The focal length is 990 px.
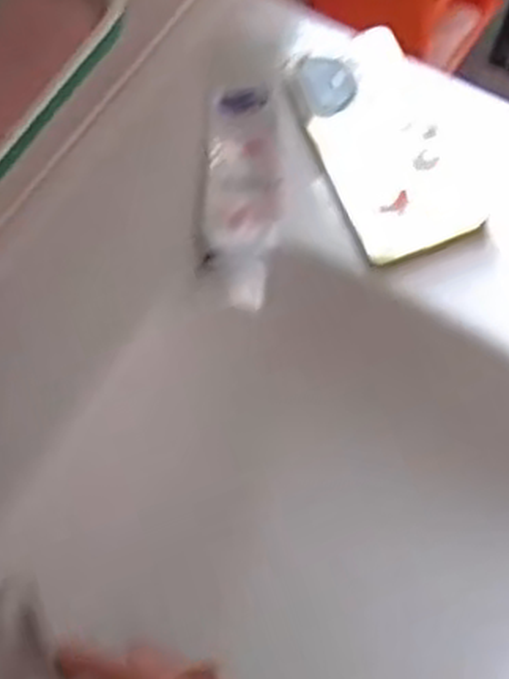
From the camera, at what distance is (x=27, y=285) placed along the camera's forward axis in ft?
1.97

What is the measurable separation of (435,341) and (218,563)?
18.8 centimetres

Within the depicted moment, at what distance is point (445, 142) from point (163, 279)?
0.645ft

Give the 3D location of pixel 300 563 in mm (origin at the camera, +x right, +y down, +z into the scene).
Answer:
(28, 135, 622)

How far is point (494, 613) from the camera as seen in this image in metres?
0.60

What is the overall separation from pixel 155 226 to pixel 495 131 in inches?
8.79

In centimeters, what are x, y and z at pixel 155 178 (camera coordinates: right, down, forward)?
(-6.4, -10.3, 62.6)

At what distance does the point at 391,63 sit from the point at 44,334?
0.28 meters

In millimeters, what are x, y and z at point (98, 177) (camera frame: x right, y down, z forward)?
(-100, -104, 627)

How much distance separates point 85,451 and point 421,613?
0.22 metres

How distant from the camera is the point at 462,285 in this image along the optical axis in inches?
22.89

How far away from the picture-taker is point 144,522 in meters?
0.61

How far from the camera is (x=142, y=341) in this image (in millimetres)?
613

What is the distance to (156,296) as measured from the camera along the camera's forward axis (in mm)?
615

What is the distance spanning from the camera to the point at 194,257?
612 mm

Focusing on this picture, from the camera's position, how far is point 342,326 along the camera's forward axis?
61.3 centimetres

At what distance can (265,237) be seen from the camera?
59.3cm

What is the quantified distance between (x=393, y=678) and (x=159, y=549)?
15.7 cm
